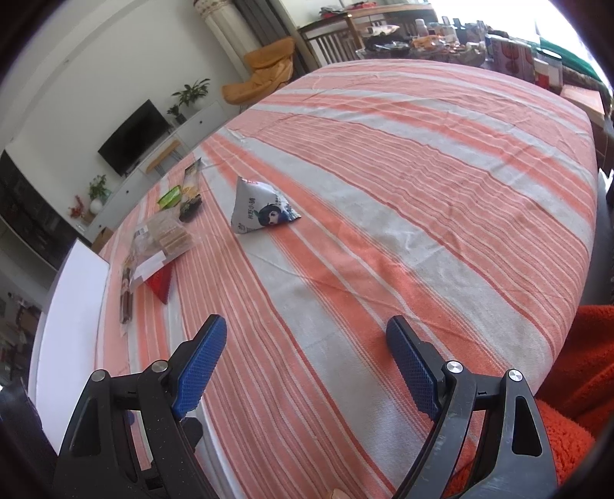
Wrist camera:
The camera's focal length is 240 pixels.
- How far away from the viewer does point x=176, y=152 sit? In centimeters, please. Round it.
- 230 centimetres.
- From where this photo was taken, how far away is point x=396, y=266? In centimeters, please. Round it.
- 14 centimetres.
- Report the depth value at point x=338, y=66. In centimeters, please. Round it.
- 51 centimetres.
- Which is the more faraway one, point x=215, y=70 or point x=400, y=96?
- Point x=215, y=70.
